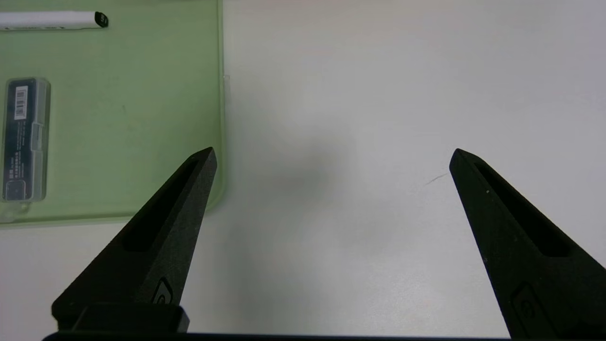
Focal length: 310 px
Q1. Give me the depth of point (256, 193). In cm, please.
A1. 29.6 centimeters

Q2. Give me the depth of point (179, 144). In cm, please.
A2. 30.5 centimeters

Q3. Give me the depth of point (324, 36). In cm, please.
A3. 31.2 centimeters

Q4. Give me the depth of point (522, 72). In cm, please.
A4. 29.6 centimeters

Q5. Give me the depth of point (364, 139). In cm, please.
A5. 29.6 centimeters

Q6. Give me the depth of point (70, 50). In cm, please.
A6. 32.4 centimeters

